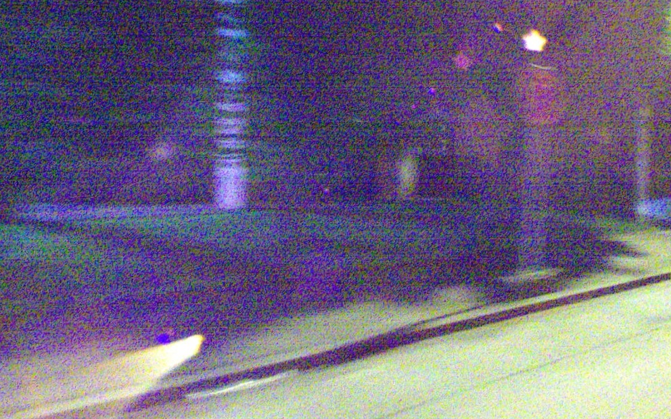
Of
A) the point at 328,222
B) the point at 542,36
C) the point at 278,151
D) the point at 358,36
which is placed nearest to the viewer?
the point at 358,36

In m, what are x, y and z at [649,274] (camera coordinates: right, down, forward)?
(4.10, 0.80, 8.74)

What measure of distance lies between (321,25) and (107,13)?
256 centimetres

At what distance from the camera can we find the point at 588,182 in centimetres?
2221

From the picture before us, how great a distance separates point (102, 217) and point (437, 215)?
20.6 ft

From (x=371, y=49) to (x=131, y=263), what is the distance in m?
3.80

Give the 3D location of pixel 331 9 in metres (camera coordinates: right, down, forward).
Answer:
(-0.04, -2.17, 7.43)

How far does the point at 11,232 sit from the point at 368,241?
16.9ft

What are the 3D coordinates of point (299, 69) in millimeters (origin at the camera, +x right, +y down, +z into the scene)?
(-442, -1661, 8210)

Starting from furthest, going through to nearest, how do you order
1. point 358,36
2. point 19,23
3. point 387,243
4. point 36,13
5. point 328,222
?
point 328,222 > point 387,243 > point 358,36 > point 19,23 > point 36,13

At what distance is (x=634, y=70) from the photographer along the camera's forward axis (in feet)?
37.7

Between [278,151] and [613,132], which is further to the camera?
[613,132]

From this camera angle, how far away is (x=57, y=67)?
6142 mm

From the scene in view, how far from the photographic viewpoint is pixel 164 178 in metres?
18.5

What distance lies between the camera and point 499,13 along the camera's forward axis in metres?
10.9

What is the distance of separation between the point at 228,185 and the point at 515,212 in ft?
19.8

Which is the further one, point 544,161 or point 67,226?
point 544,161

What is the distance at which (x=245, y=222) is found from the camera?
11.8 meters

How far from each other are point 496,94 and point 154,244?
6.10 metres

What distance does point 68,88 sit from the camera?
6.87m

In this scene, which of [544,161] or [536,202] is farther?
[536,202]

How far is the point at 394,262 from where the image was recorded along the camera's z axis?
30.5 ft

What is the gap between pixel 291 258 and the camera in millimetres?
9074
